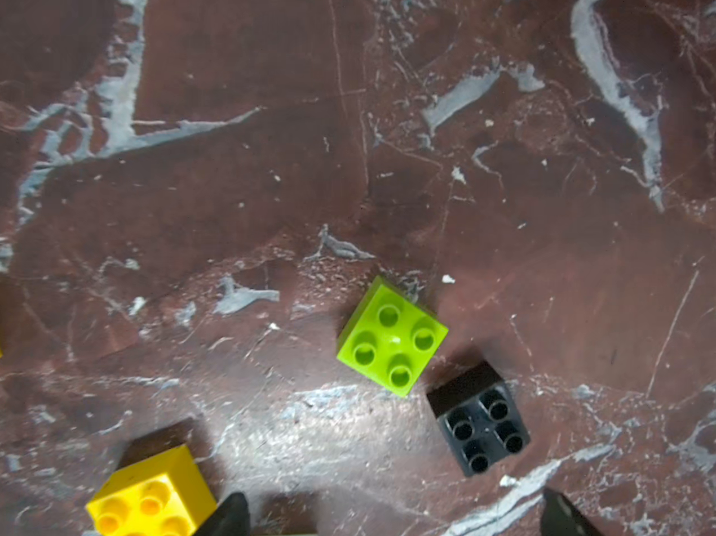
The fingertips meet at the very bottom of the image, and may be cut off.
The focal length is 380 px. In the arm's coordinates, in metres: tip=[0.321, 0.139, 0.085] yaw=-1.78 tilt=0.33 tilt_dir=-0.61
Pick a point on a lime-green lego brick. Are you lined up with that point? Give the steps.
Lime-green lego brick: at (393, 336)
Spot straight below the gripper: (375, 387)
Gap right in the image ≈ 0.006 m
Gap up in the image ≈ 0.027 m
Image right, in the arm's axes = (cos(yaw), sin(yaw)) = (cos(-1.78), sin(-1.78)) = (-0.208, -0.978)
Image up, in the arm's axes = (-sin(yaw), cos(yaw)) = (0.978, -0.208)
Move = gap right * image right + gap up * image up = 0.006 * (-0.208, -0.978) + 0.027 * (0.978, -0.208) = (0.025, -0.011) m
Target = tip + move = (0.321, 0.139) + (0.025, -0.011) = (0.346, 0.128) m
Length of the move = sqrt(0.025^2 + (-0.011)^2) = 0.027 m
Lined up (within 0.02 m)? 0.027 >= 0.02, so no
